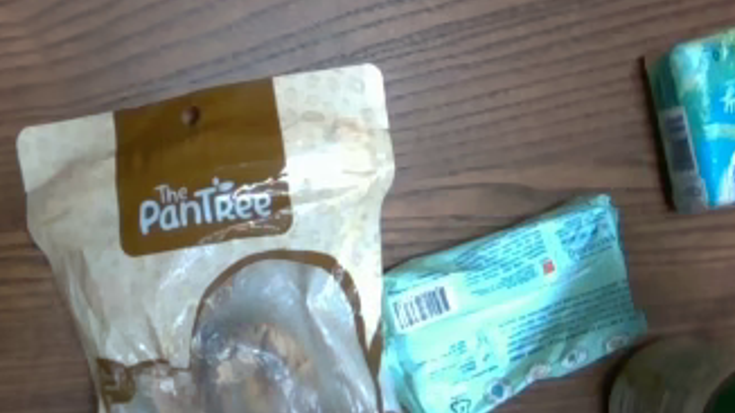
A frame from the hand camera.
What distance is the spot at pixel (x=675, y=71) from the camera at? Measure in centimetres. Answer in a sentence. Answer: The spot at pixel (x=675, y=71) lies at roughly 36 centimetres from the camera.
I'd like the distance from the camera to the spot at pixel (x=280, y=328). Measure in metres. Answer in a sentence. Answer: Along the camera's viewing axis, the spot at pixel (x=280, y=328) is 0.30 metres out.
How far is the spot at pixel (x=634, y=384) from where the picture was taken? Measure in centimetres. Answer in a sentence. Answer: The spot at pixel (x=634, y=384) sits 36 centimetres from the camera.
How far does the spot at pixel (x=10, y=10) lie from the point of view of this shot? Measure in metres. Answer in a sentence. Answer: From the lens, the spot at pixel (x=10, y=10) is about 0.30 metres away.
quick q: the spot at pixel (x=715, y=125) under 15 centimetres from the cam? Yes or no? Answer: No
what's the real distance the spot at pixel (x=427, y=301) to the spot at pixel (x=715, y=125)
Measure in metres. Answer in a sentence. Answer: distance from the spot at pixel (x=427, y=301) to the spot at pixel (x=715, y=125) is roughly 0.15 metres
